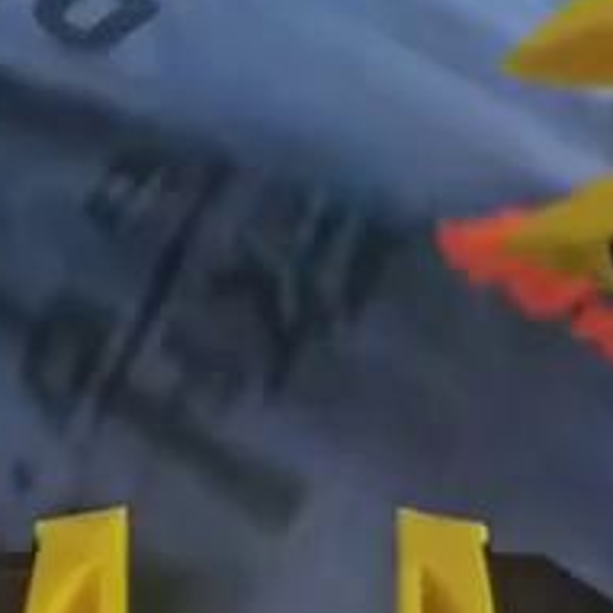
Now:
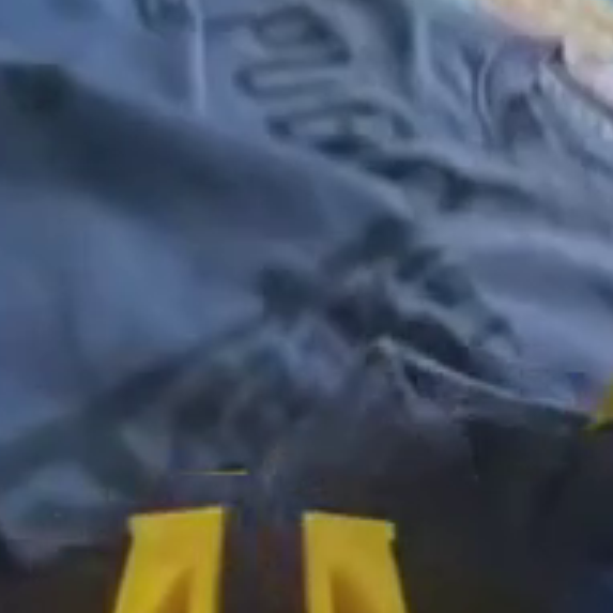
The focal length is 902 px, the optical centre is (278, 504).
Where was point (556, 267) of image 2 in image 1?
out of view
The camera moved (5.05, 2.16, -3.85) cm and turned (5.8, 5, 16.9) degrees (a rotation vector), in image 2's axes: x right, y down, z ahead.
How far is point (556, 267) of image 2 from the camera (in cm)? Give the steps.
Same point in image 1: out of view, so can't triangulate
Estimated depth ≈ 28.9 cm
